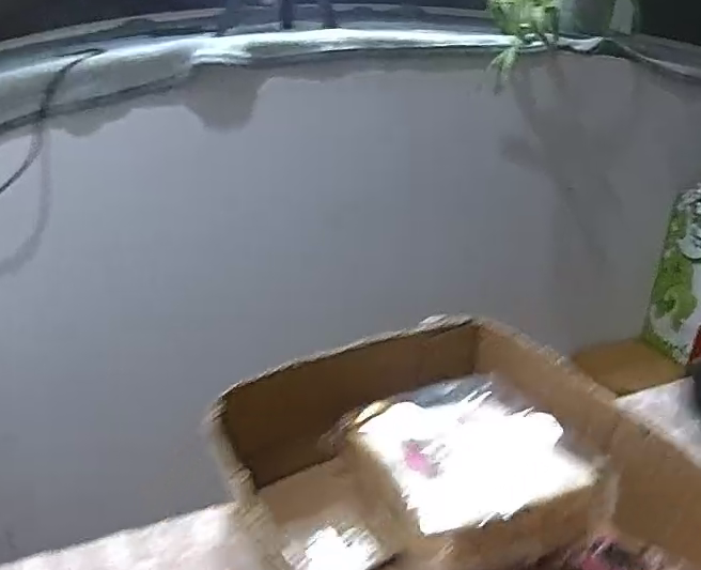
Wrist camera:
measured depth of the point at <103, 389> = 67.0 centimeters
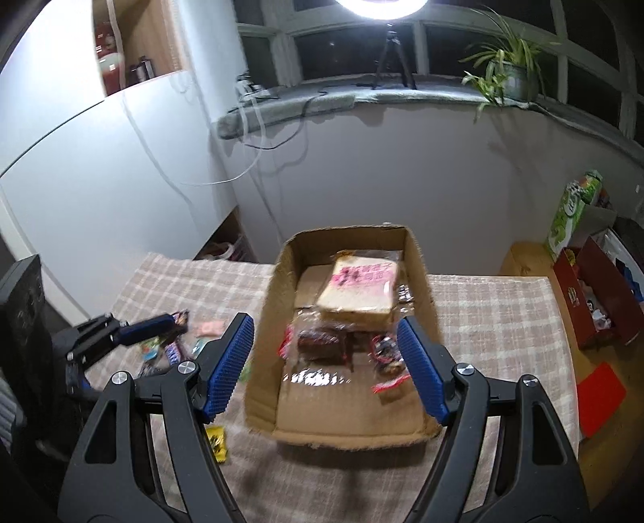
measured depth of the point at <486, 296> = 27.5 centimeters
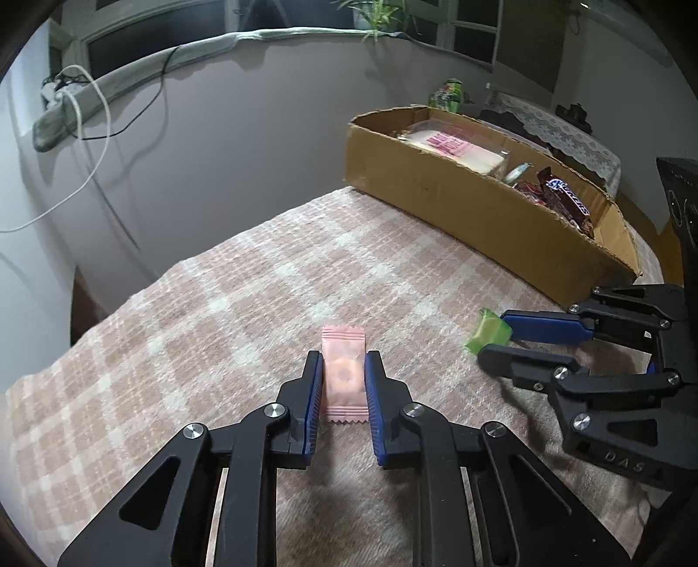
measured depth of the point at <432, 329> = 14.1 centimeters
